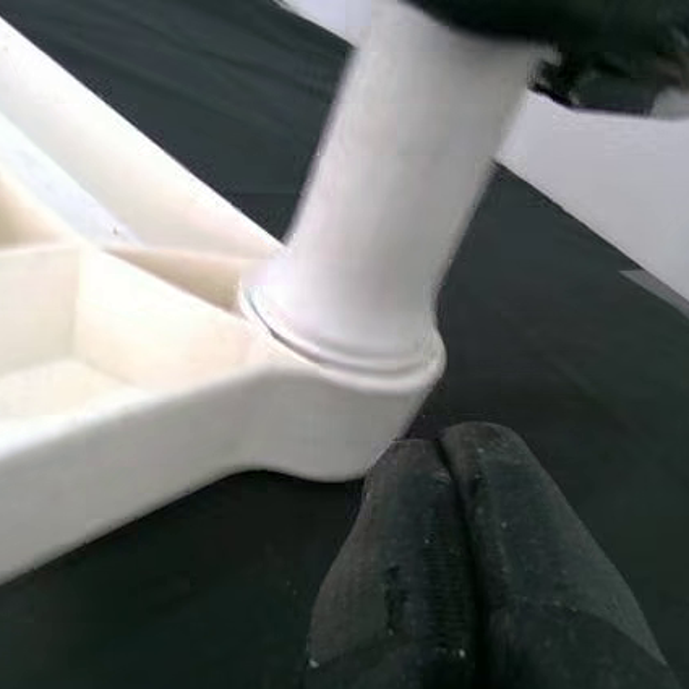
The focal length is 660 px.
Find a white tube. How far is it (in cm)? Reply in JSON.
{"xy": [432, 93], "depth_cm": 15.2}
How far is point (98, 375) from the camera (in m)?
0.197
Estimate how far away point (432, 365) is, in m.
0.211
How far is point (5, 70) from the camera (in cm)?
27.3
